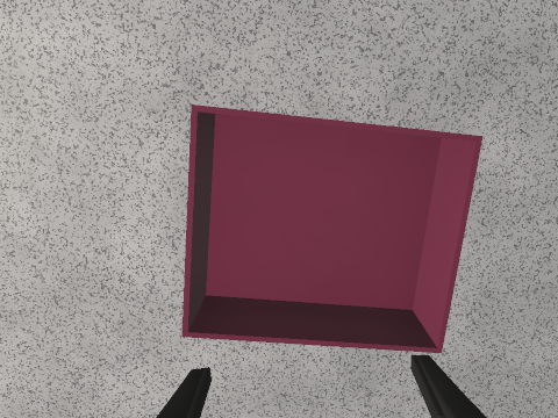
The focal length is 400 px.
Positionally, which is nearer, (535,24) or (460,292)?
(535,24)

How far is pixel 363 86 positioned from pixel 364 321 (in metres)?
0.17

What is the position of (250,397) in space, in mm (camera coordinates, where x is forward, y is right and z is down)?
(331, -23, 156)

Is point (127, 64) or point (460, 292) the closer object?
point (127, 64)

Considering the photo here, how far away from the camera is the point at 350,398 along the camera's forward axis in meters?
0.33

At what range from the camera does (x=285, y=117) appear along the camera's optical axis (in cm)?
22.6

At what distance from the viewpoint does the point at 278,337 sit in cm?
25.6

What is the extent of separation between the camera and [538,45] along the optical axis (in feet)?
0.87

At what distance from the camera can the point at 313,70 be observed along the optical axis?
0.28 m

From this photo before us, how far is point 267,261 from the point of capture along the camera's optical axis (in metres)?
0.30

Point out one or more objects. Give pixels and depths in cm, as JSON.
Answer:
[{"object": "bin", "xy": [323, 230], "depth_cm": 29.6}]

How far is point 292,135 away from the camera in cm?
28.2

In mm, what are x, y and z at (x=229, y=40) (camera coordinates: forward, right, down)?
(272, -33, -114)

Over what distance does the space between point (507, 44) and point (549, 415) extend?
313mm

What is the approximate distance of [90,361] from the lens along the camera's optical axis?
327 mm

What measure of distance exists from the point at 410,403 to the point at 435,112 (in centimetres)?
24.1

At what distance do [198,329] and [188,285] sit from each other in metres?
0.03
